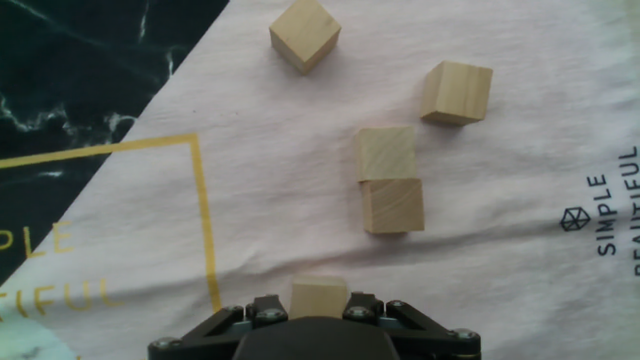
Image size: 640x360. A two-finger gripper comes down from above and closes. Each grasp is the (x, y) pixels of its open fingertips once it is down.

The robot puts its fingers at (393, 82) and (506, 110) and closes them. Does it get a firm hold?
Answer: Yes

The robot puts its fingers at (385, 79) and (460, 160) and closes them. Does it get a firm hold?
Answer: No

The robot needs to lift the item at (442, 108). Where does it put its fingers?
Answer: [[407, 90], [491, 106]]

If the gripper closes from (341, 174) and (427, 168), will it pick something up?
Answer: Yes

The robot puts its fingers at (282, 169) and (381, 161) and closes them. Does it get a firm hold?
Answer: No

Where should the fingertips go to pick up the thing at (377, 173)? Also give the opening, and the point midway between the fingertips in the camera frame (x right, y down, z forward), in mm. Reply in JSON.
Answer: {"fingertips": [[340, 185], [430, 177]], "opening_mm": 55, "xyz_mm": [38, 3, 275]}

